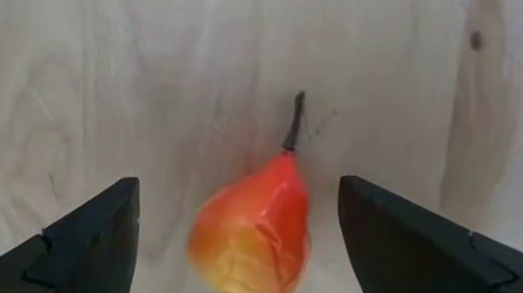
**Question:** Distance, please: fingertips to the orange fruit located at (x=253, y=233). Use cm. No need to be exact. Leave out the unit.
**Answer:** 2

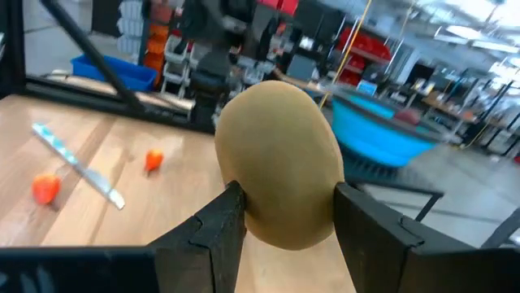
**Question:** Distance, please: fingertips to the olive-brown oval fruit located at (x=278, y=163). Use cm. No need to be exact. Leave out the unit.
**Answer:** 2

